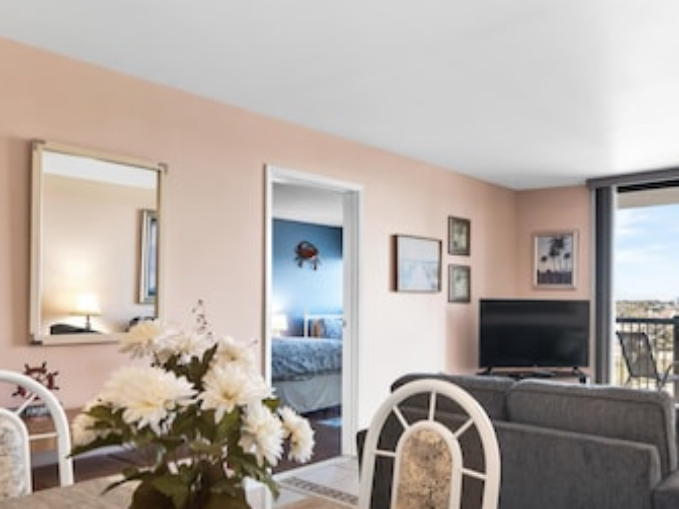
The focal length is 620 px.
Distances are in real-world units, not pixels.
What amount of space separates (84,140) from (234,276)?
1.09m

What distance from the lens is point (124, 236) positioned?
3.45 m

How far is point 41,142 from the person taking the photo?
317 centimetres

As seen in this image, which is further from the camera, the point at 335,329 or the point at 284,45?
the point at 335,329

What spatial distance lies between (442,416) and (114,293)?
1884 mm

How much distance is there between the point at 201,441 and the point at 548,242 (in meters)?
5.73

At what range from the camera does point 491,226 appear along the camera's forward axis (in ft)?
20.3

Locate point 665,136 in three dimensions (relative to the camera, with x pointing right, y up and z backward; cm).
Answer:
(235, 84, -429)

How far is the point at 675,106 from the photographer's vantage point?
11.9 ft

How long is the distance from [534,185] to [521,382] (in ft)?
13.4

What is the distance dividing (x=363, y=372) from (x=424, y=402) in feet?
6.66

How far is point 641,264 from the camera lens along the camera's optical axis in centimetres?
573

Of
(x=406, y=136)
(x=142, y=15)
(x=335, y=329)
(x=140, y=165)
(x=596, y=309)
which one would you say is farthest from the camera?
(x=335, y=329)

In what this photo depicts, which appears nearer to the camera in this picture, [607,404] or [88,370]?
[607,404]

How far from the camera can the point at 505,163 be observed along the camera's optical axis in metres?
5.33

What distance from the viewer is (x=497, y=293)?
626 cm

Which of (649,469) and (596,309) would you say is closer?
(649,469)

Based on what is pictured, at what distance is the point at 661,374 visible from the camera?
550 centimetres

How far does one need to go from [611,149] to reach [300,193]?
3.39 meters

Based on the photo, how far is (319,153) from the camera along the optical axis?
4.50 m

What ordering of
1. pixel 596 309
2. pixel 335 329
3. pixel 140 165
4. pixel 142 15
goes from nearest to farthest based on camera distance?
pixel 142 15
pixel 140 165
pixel 596 309
pixel 335 329

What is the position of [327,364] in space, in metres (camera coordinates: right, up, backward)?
(-0.10, -1.06, -5.85)

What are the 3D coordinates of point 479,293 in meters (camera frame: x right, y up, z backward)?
(1.41, -0.39, -6.02)
